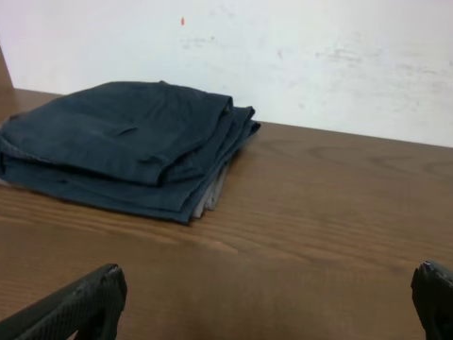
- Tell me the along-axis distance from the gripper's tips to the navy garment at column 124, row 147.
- 260 mm
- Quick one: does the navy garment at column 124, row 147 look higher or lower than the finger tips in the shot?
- higher
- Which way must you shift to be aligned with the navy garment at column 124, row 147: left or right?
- left
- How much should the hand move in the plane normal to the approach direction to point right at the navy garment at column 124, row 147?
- 171 mm left; 61 mm down
